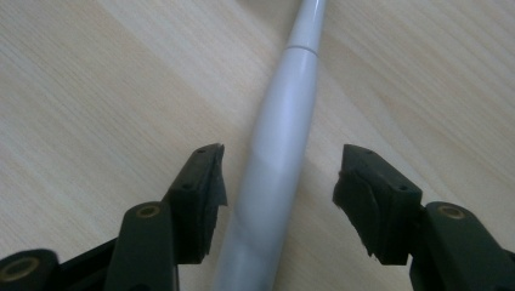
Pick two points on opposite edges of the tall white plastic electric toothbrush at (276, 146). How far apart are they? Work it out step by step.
Actual size ≈ 2.5 cm
Opposite edges: (251, 140), (304, 154)
Size in the image = √((304 - 251)² + (154 - 140)²) = 55 px
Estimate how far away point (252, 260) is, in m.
0.110
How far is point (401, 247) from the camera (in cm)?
7.2
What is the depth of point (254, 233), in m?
0.111
